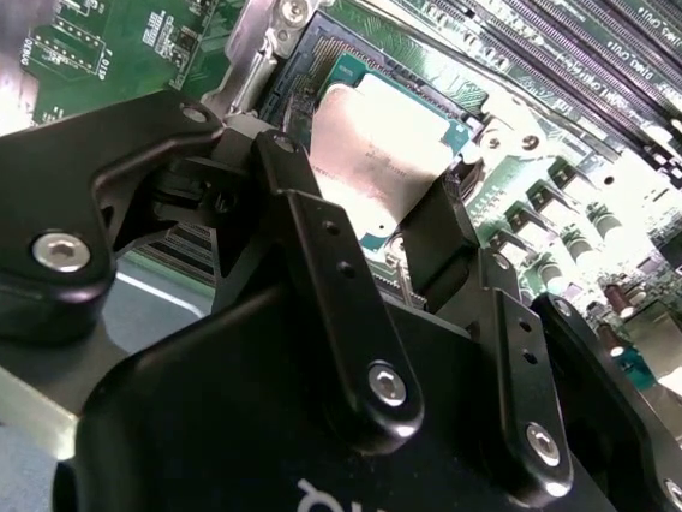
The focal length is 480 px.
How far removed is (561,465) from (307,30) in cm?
11.7

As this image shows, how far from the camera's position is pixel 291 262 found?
0.087 m

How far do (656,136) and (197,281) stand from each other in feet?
0.547

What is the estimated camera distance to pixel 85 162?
8.0 centimetres

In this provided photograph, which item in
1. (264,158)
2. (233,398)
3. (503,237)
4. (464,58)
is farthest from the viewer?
(503,237)

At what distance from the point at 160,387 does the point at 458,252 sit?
9.4cm

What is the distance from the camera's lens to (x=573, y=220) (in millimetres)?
170

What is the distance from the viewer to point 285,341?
76mm

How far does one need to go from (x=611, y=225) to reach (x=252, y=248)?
0.414 ft

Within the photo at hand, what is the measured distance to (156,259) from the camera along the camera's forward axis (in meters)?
0.183

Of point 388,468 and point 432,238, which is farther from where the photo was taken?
point 432,238

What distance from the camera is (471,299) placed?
11.5cm

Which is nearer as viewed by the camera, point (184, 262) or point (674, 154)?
point (674, 154)

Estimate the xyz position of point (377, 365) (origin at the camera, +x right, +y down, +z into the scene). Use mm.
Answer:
(5, 16, 71)

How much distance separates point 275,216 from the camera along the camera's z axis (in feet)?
0.319

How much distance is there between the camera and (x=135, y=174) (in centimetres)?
8.9

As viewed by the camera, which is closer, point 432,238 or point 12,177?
point 12,177

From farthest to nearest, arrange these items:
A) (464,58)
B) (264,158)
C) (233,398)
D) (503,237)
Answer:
(503,237), (464,58), (264,158), (233,398)

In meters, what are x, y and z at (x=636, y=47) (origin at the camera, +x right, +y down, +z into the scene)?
(0.083, -0.058, 0.132)

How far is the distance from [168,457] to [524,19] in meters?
0.134

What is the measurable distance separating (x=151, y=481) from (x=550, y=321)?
0.103 meters

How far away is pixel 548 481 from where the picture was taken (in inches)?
2.81

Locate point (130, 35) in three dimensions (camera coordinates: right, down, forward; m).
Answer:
(-0.061, -0.064, 0.135)
